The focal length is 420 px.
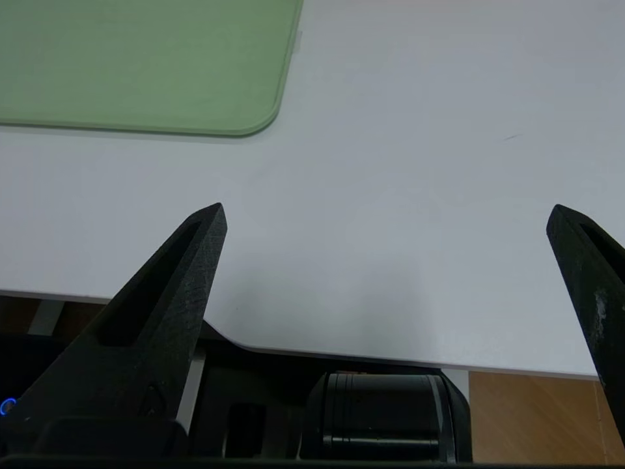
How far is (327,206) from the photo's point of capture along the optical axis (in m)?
0.326

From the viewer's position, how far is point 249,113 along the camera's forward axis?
0.372 m

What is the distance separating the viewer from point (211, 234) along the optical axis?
11.1cm

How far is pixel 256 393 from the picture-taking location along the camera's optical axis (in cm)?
29.0

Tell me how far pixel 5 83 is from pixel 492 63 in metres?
0.451

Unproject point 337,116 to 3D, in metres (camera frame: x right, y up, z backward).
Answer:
(0.022, 0.101, -0.364)

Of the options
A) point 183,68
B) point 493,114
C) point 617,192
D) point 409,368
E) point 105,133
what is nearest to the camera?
point 409,368

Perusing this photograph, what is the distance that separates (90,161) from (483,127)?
0.330m

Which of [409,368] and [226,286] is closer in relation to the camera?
[409,368]

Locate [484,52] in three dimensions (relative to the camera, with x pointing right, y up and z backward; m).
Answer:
(0.161, 0.171, -0.383)

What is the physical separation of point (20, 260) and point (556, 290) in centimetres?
39.0

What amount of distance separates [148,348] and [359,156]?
0.289 m

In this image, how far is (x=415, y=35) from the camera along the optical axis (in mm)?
401

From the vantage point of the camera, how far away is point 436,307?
0.928ft

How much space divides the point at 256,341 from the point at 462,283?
0.483ft

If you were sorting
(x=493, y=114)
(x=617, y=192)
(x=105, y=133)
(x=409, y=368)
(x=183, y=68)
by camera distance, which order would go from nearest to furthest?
(x=409, y=368) → (x=617, y=192) → (x=493, y=114) → (x=105, y=133) → (x=183, y=68)

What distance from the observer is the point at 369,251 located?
30.6cm

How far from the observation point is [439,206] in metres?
0.316

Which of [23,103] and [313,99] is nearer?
[313,99]

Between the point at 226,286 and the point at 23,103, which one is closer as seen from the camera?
the point at 226,286

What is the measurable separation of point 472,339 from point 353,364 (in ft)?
0.267

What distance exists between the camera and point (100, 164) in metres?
0.365

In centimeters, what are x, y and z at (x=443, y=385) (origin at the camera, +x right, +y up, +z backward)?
(6.5, -7.6, -20.5)
